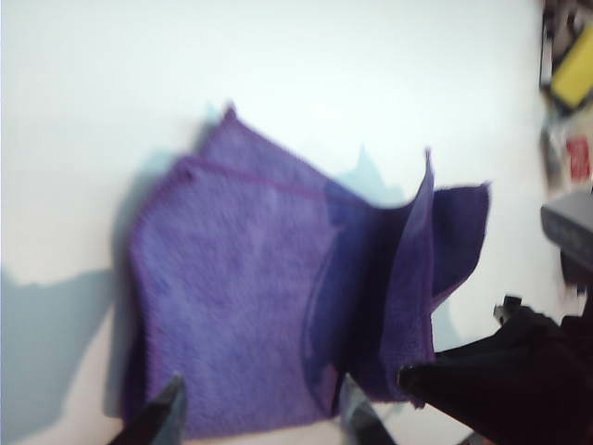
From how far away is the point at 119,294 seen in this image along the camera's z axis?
185 mm

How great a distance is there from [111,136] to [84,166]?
0.058 ft

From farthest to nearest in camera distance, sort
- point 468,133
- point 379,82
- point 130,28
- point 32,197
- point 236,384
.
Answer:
point 468,133 > point 379,82 > point 236,384 > point 130,28 > point 32,197

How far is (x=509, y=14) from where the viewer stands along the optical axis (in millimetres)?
572

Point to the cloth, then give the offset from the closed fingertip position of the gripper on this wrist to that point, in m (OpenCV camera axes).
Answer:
(251,297), offset (-0.018, 0.000, 0.123)

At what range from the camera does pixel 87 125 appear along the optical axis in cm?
17.5

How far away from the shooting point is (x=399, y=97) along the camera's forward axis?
36.0 cm

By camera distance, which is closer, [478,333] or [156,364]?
[156,364]

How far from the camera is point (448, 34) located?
0.431 meters

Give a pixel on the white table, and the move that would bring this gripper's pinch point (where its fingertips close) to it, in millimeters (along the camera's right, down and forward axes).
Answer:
(372,74), offset (62, -154, 235)

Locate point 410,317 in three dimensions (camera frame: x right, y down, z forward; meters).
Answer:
(0.057, 0.050, 0.226)

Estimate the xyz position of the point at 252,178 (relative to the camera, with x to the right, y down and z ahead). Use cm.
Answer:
(-2.7, -2.4, 22.1)

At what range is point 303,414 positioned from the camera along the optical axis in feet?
0.850

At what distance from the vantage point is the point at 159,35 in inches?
7.84

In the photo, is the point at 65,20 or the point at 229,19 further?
the point at 229,19

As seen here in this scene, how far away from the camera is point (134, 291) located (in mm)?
189

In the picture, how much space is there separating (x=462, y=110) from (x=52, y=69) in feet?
1.318

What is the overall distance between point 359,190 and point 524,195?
41.4 centimetres

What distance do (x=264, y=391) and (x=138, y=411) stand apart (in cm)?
6.8
